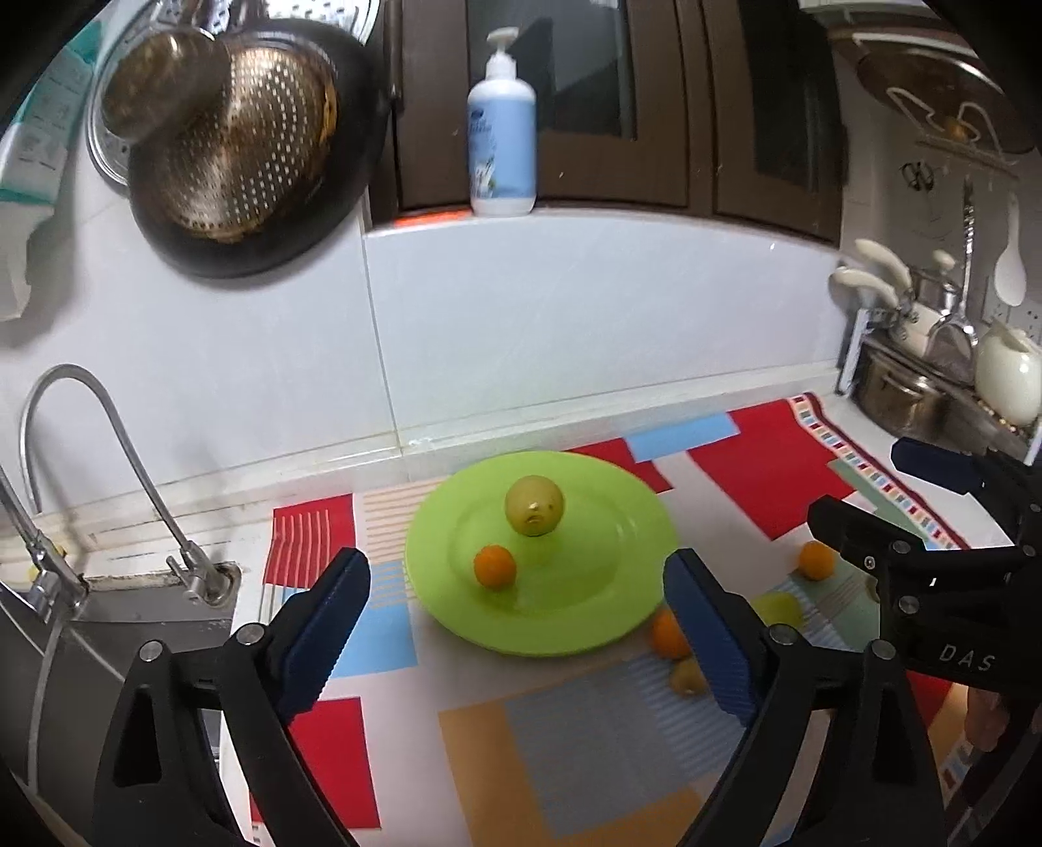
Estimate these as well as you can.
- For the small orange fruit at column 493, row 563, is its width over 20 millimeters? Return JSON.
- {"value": true}
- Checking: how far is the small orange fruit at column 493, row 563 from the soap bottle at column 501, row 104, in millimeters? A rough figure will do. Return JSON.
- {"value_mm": 366}
